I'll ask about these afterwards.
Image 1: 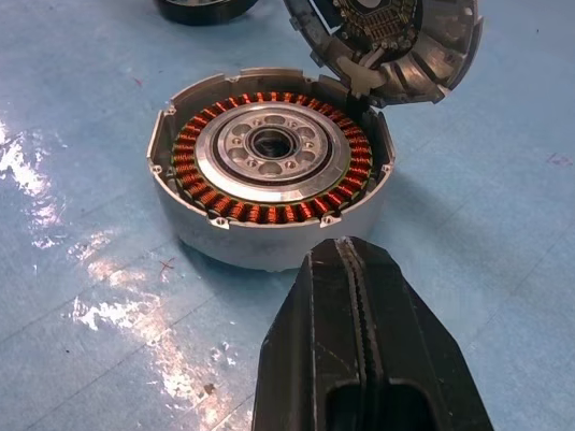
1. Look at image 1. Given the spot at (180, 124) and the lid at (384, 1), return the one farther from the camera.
The spot at (180, 124)
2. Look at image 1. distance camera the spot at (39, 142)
8.6 in
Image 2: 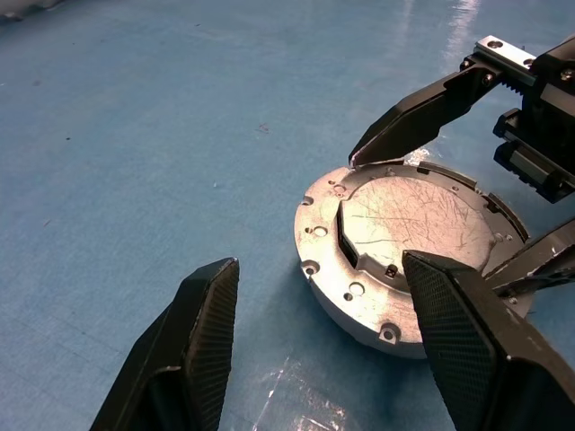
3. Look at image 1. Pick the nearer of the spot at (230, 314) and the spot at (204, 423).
The spot at (204, 423)
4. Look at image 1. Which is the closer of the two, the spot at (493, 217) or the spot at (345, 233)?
The spot at (345, 233)
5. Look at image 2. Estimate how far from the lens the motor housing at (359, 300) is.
4.9 in
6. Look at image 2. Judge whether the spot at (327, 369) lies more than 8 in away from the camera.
No
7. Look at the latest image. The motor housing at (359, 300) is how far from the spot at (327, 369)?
1.6 in
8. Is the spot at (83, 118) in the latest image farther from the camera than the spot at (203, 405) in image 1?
Yes
